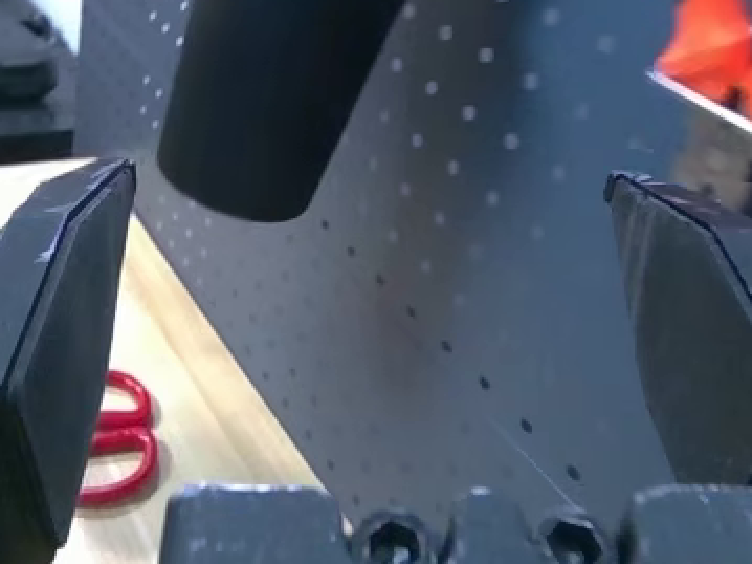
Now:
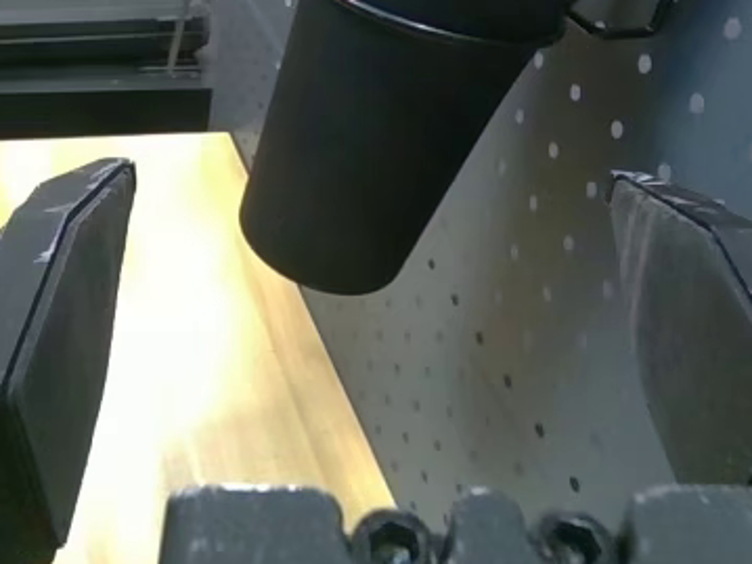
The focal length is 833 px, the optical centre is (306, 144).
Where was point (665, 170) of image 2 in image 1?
[532, 78]
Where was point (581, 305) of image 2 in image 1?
[470, 217]
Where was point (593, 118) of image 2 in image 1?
[464, 49]
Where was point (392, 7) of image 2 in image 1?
out of view
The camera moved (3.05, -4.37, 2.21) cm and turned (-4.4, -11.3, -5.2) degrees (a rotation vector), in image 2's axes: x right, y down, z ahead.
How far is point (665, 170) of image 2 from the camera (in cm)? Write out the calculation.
Match in image 1: (532, 78)
Lens distortion: small
Corrected for the turn = (532, 78) rotated by (4.4, 11.3, 5.2) degrees = (732, 36)
Shift in y = 36 − 170 = -134 px
Pixels from centre = 36 − 144 = -108 px
Depth = (focal length × move down − pixels from centre × move ahead) ÷ shift = (833 × (-4.37) − (-108) × 2.21) ÷ (-134) = (-3640.21 − (-238.68)) ÷ (-134) = -3401.53 ÷ (-134) = 25.4 cm
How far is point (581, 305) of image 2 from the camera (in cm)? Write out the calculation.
Match in image 1: (470, 217)
Lens distortion: small
Corrected for the turn = (470, 217) rotated by (4.4, 11.3, 5.2) degrees = (644, 178)
Shift in y = 178 − 305 = -127 px
Pixels from centre = 178 − 144 = 34 px
Depth = (focal length × move down − pixels from centre × move ahead) ÷ shift = (833 × (-4.37) − 34 × 2.21) ÷ (-127) = (-3640.21 − 75.14) ÷ (-127) = -3715.35 ÷ (-127) = 29.3 cm
